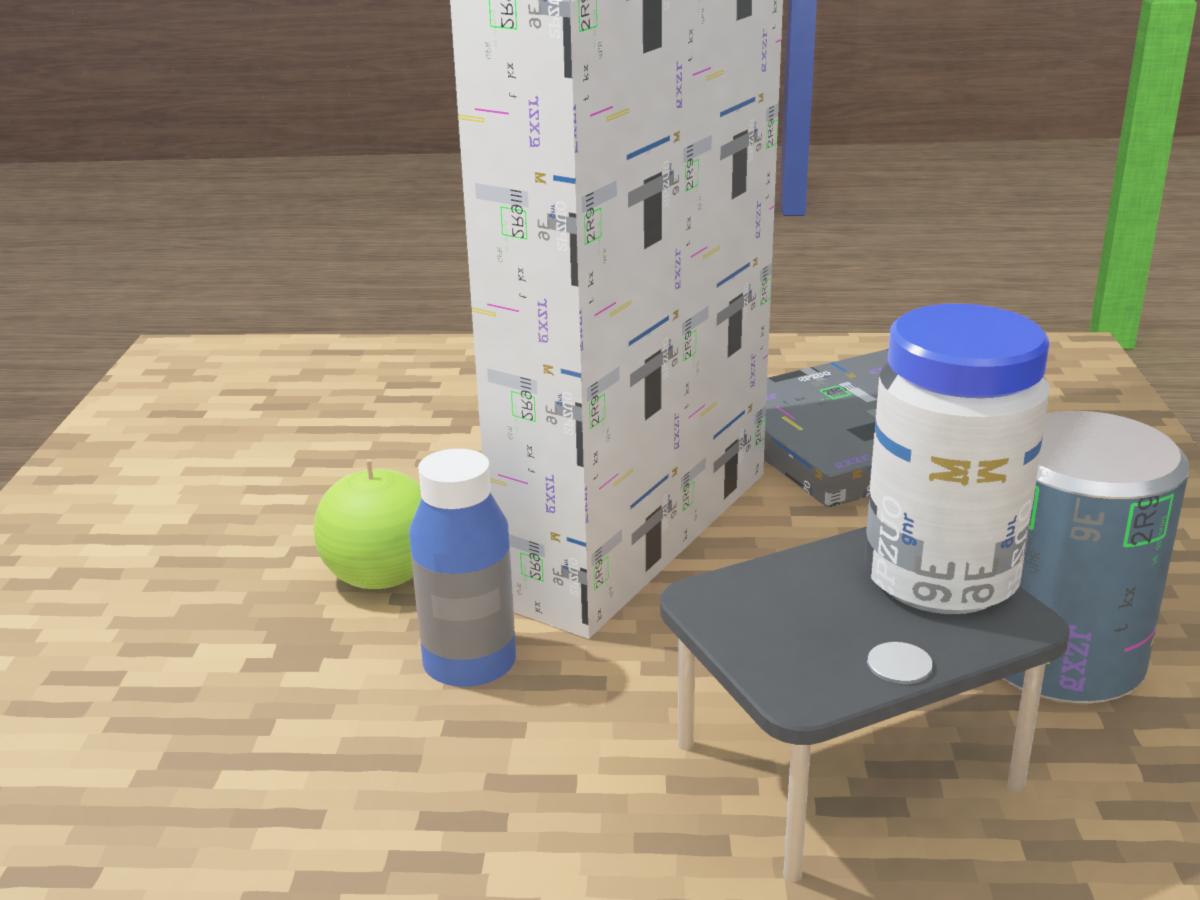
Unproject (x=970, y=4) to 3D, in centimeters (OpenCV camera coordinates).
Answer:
(100.3, -120.6, 359.6)

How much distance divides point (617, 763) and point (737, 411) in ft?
0.761

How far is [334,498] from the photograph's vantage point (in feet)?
2.124

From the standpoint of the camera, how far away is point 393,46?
11.918 ft

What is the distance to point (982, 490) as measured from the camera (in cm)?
47.5

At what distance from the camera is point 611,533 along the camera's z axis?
0.621 metres

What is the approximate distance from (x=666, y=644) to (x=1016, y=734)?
16.9cm

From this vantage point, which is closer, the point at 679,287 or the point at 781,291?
the point at 679,287

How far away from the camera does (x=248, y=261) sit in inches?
117.46

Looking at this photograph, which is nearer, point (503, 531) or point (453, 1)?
point (453, 1)

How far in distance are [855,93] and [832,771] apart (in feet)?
11.192

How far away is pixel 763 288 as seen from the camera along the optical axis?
0.705 metres

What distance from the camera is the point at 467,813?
0.526 meters

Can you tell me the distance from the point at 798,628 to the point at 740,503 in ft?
0.791

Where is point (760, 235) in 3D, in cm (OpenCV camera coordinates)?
(8.3, -11.1, 68.6)

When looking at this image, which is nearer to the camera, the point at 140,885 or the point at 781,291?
the point at 140,885

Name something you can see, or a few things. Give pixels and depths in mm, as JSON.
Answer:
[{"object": "bottle", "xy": [462, 572], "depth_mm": 570}, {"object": "jar", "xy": [956, 456], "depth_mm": 470}]

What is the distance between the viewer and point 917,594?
501 millimetres
